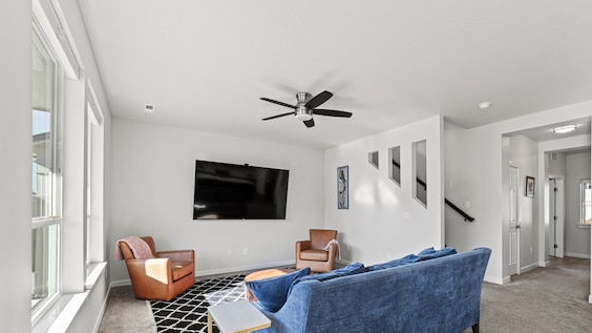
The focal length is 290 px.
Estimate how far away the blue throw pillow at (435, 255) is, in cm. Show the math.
Endpoints: (417, 256), (455, 249)
Actual size ≈ 34.4 cm
Apparent size = √((455 − 417)² + (256 − 249)²) = 39 px
Distance = focal length × actual size / apparent size = 290 × 34.4 / 39 = 255.8 cm
